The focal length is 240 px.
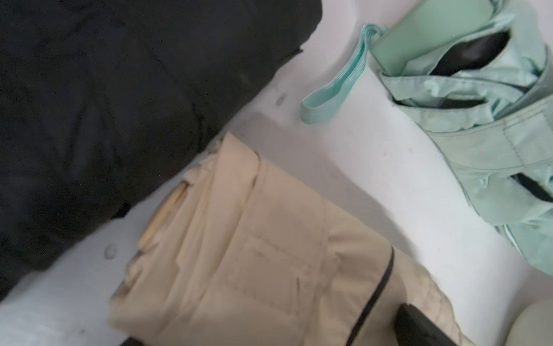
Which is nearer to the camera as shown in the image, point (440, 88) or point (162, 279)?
point (162, 279)

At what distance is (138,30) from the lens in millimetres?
64

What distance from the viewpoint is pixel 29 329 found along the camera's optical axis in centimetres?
8.7

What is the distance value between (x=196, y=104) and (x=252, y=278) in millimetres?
48

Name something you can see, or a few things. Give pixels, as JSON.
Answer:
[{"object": "beige umbrella", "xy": [246, 267]}]

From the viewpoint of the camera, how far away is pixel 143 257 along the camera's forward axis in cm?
6.4

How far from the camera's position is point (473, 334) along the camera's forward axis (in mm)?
156

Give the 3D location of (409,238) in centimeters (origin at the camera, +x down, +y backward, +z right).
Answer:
(3.7, -14.2, 8.2)

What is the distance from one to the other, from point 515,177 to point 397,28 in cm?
8.9

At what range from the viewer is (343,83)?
12.8cm

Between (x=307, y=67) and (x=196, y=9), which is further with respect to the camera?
(x=307, y=67)

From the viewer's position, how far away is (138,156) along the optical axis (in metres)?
0.07

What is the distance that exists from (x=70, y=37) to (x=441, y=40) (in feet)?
0.40

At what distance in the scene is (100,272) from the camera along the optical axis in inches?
3.69

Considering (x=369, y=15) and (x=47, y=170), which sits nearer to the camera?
(x=47, y=170)

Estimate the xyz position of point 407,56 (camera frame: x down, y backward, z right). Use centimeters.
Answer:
(-5.0, -10.9, 6.0)

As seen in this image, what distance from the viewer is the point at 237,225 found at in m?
0.07
